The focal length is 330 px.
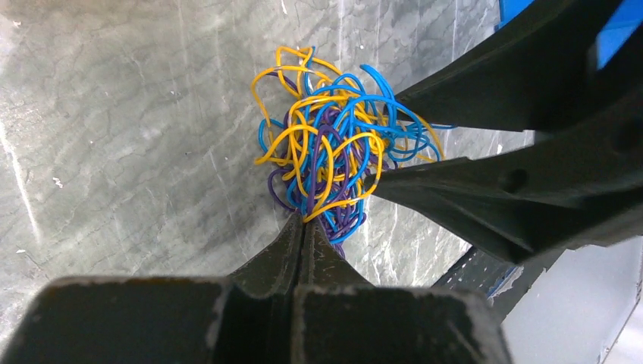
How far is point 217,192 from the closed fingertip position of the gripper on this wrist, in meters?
0.050

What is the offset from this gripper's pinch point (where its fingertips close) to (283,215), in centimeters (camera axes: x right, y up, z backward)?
(-1.5, -0.1, -4.0)

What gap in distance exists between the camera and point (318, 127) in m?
0.142

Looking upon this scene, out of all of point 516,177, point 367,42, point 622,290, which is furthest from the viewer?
point 622,290

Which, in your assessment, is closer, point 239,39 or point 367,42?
point 239,39

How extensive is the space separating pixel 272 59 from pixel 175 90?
0.168ft

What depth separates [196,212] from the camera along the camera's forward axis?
0.161 meters

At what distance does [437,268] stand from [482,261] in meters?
0.069

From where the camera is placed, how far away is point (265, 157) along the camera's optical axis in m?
0.168

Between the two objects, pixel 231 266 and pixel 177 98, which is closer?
pixel 177 98

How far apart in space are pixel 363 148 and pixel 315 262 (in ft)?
0.224

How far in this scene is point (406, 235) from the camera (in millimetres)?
253

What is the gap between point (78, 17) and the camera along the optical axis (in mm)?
123

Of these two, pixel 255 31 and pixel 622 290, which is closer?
pixel 255 31

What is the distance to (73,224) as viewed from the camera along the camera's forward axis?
134mm

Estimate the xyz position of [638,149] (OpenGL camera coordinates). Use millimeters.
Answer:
(71, 8, -73)

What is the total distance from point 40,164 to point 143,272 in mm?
62

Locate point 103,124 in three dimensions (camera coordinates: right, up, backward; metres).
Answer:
(-0.090, 0.024, -0.134)

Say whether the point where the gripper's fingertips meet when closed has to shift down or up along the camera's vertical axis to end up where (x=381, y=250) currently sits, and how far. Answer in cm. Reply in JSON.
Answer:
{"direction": "down", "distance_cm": 3.1}

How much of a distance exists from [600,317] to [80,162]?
822mm

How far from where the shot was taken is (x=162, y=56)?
14.1cm

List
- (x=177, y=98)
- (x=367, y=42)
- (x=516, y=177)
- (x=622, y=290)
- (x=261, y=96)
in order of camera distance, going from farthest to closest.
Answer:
(x=622, y=290) > (x=367, y=42) > (x=261, y=96) > (x=177, y=98) > (x=516, y=177)

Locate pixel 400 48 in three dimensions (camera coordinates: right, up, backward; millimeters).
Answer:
(53, 89, -215)

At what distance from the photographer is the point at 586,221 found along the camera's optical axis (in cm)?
10.0

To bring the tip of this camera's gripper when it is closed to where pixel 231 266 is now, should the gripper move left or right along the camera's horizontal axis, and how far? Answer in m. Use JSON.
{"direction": "left", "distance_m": 0.042}

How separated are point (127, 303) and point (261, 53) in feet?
0.504

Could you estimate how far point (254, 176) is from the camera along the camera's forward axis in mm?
175
